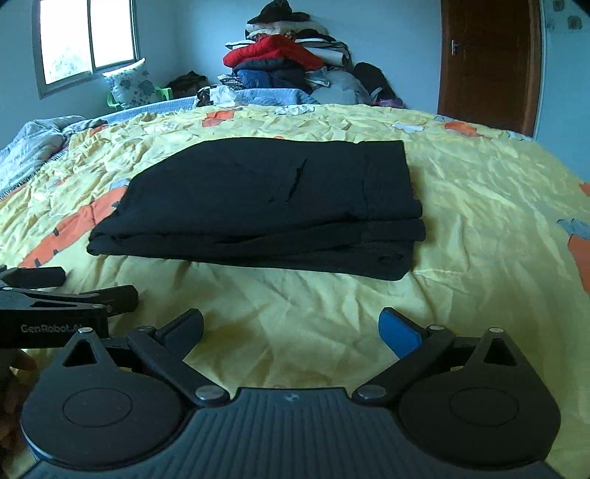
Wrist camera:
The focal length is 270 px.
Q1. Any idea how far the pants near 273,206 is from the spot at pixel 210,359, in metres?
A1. ~0.114 metres

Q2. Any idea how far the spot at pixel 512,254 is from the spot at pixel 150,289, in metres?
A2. ~0.279 metres

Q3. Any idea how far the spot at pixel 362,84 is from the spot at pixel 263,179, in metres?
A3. ~2.000 metres

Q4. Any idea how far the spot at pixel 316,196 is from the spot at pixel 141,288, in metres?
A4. ~0.146 metres

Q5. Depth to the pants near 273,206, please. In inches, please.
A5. 7.8 inches, roughly.

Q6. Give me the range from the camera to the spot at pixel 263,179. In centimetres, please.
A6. That's 24.1 centimetres.

